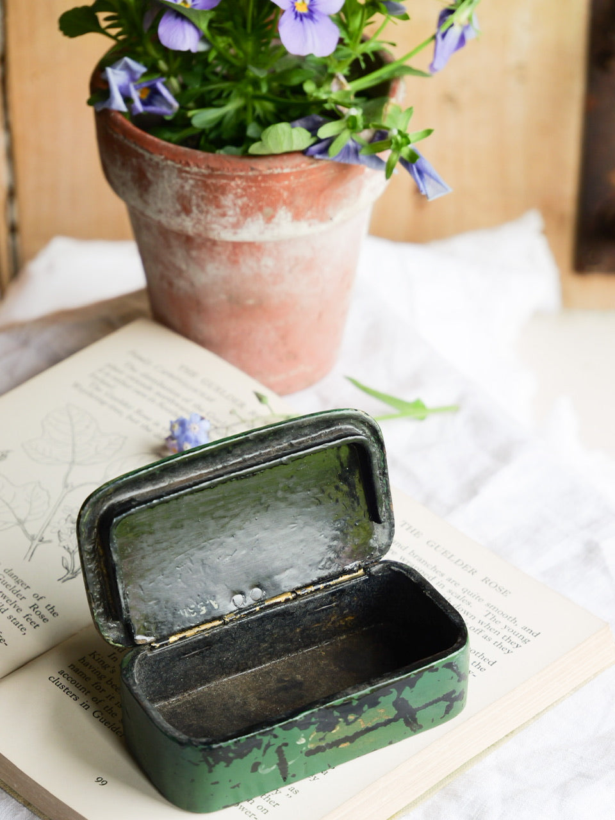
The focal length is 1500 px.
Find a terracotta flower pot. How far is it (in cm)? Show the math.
Position in the image: (243, 246)
Edges: (96, 123), (342, 330)
Size in pixels = sqrt((342 - 96)^2 + (330 - 123)^2) = 322 px
True size: about 9.7 cm
Depth = focal length * true size / size in pixels = 1500 * 9.7 / 322 = 45.2 cm
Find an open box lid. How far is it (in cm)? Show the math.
Position in the image: (234, 526)
Edges: (87, 585), (384, 464)
Size in pixels = sqrt((384 - 87)^2 + (585 - 464)^2) = 321 px
True size: about 7.7 cm
Depth = focal length * true size / size in pixels = 1500 * 7.7 / 321 = 36.0 cm
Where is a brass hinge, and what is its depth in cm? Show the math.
Position in the image: (257, 608)
Edges: (151, 646), (364, 571)
Size in pixels = sqrt((364 - 151)^2 + (646 - 571)^2) = 226 px
True size: about 5.6 cm
Depth = focal length * true size / size in pixels = 1500 * 5.6 / 226 = 37.2 cm
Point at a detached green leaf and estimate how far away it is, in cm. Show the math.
Position in the image: (401, 404)
Edges: (346, 377), (453, 412)
Size in pixels = sqrt((453 - 346)^2 + (412 - 377)^2) = 113 px
True size: about 3.6 cm
Depth = focal length * true size / size in pixels = 1500 * 3.6 / 113 = 47.8 cm
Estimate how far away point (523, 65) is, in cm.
63.9
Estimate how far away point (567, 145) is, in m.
0.651
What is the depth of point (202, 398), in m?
0.459
